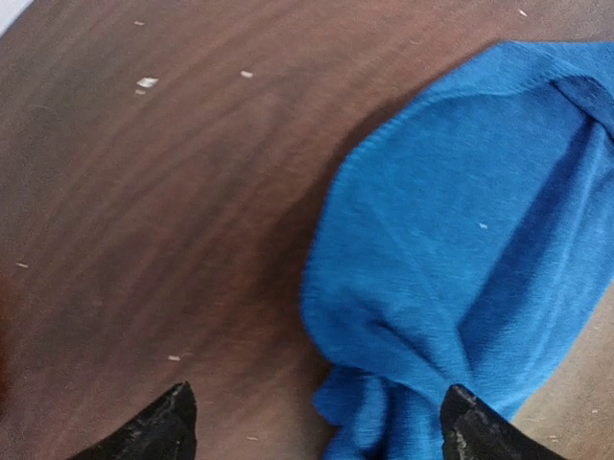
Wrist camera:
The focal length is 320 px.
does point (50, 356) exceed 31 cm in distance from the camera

no

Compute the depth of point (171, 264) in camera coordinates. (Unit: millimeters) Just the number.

140

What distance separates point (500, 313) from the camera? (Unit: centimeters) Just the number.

13.6

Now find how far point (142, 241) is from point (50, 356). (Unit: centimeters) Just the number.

9.5

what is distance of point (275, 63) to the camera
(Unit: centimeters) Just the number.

14.6

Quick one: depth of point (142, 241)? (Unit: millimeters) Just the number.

139

